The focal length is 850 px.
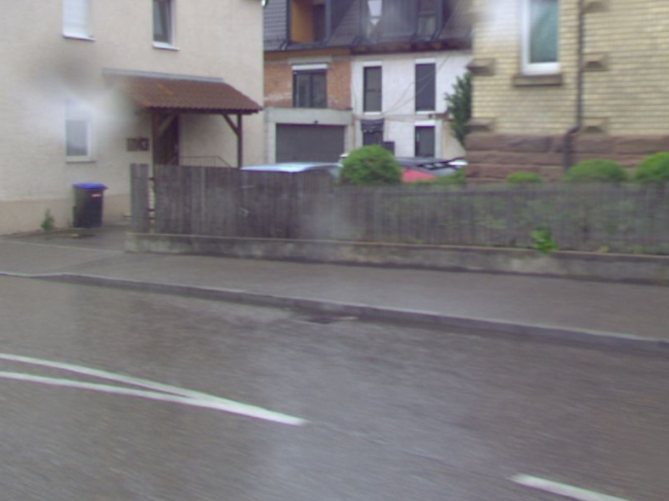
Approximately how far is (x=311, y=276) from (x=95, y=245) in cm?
823

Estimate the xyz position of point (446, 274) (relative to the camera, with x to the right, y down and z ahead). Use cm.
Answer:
(143, 29, 1072)

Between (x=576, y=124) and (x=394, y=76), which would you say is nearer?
(x=576, y=124)

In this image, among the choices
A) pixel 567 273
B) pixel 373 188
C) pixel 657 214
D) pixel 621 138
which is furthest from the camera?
pixel 373 188

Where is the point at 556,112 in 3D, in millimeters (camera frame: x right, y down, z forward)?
(3114, -1876, 11534)

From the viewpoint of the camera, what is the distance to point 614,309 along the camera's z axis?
29.6 feet

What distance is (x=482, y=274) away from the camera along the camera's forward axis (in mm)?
10344

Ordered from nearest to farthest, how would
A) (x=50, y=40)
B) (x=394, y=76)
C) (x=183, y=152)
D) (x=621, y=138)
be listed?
(x=621, y=138) < (x=50, y=40) < (x=183, y=152) < (x=394, y=76)

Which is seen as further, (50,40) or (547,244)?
(50,40)

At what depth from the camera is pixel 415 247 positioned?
437 inches

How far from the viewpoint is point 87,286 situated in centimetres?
1290

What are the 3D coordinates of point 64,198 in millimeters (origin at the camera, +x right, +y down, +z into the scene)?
(-6478, -1254, 21181)

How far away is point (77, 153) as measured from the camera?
22.0 m

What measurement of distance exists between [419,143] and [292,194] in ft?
75.3

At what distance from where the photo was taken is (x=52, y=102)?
67.9 feet

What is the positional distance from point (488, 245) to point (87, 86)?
1417cm

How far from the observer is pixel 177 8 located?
77.2ft

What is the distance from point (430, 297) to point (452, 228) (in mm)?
1892

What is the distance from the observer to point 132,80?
73.1ft

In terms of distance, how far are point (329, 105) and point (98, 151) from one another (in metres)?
16.8

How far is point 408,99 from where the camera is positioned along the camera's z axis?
34.8 m

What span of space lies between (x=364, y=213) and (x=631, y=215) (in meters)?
3.88
